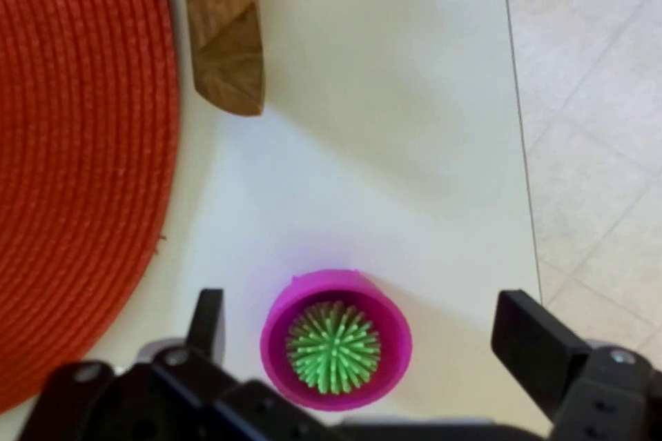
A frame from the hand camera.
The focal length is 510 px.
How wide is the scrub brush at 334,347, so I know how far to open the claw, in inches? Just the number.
1.6
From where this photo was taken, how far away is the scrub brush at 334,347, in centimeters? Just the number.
21.3
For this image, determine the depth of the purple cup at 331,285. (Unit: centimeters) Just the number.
20.7
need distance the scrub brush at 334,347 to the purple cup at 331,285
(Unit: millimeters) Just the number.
27
